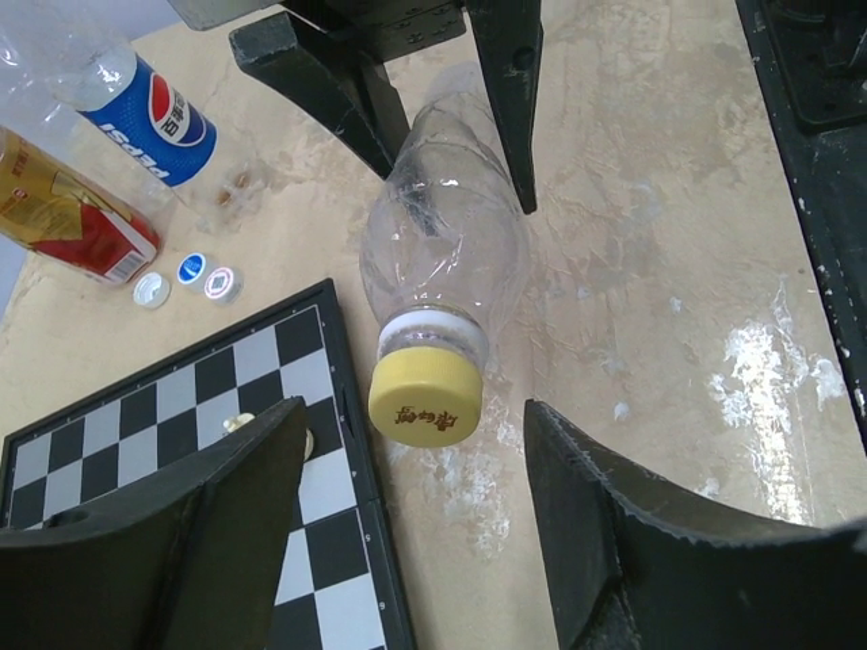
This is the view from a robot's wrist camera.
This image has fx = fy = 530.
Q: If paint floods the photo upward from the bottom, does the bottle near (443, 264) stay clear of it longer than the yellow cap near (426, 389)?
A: Yes.
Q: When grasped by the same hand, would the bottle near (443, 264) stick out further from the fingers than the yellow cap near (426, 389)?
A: Yes.
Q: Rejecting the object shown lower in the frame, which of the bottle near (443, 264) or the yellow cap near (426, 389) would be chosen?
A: The bottle.
